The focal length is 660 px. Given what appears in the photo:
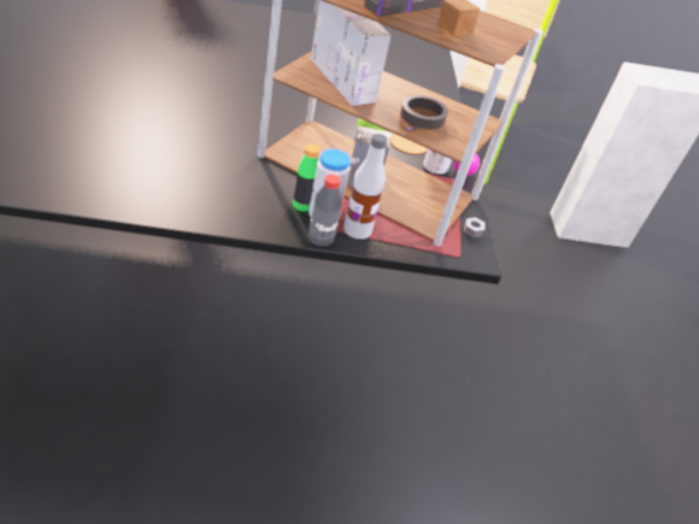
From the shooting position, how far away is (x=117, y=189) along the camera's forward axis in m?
1.359

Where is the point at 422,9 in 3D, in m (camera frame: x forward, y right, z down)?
(1.261, 0.140, -0.486)

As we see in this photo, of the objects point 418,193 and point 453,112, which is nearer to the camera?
point 453,112

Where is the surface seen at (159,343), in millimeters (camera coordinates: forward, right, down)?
(2130, -621, 268)

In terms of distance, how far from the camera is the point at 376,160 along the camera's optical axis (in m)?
1.261

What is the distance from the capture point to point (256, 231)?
134.0cm

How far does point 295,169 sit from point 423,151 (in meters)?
0.351

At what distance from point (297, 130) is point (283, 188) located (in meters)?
0.232

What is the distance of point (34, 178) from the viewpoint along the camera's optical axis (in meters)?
1.337

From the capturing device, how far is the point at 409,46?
2105 mm

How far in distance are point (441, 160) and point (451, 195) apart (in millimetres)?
277

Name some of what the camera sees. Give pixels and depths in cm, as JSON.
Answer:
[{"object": "bottle", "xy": [325, 212], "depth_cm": 128.5}, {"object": "box", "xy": [350, 52], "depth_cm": 131.7}]

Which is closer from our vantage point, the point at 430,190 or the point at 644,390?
the point at 430,190

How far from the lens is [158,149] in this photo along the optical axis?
4.868 ft

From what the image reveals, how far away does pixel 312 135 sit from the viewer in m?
1.620

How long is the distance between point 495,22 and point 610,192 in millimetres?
1674

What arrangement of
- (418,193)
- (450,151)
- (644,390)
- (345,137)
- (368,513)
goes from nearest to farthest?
(450,151), (418,193), (345,137), (368,513), (644,390)

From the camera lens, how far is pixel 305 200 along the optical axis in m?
1.396
